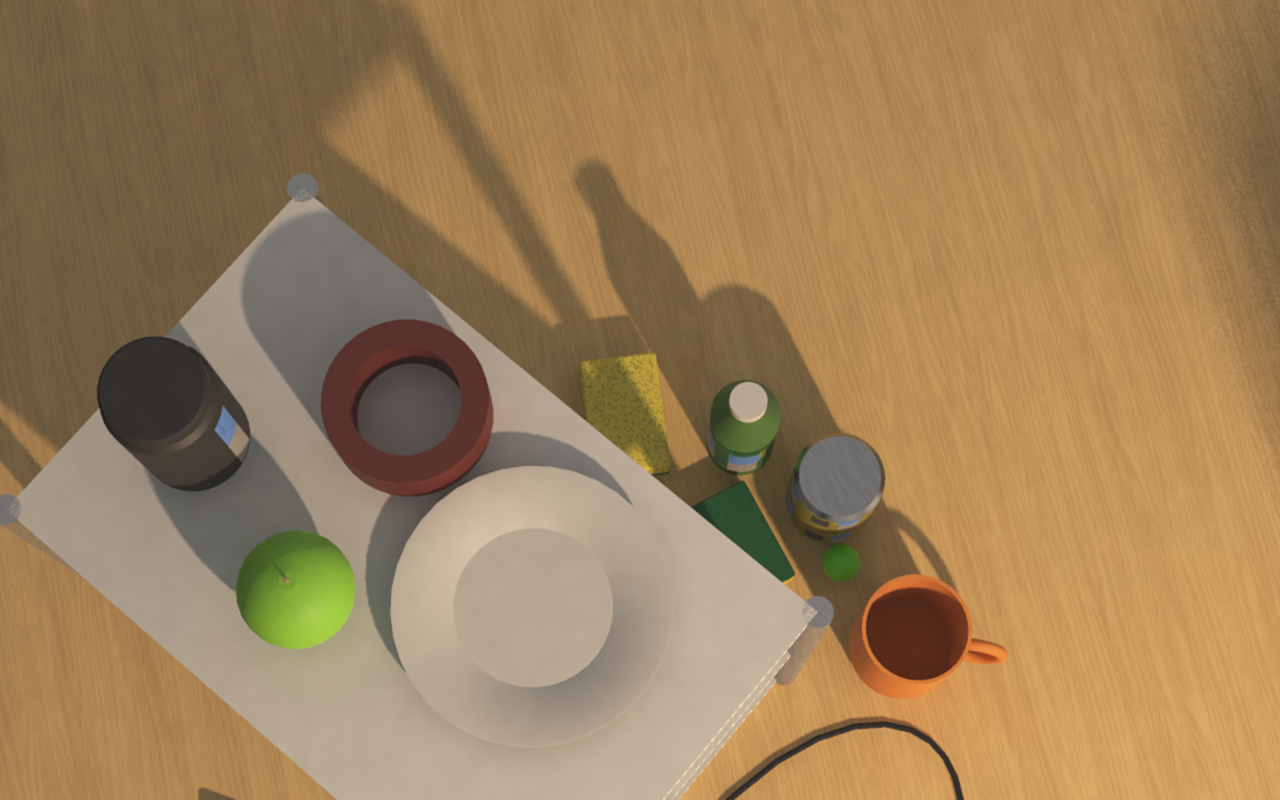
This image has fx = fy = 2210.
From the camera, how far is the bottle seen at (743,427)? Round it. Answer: 6 ft
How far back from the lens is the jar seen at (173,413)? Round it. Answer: 5 ft
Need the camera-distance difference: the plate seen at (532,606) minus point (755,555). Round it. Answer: -1 ft
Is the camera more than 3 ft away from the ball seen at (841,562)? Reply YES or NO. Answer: YES
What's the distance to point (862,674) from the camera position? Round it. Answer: 6 ft
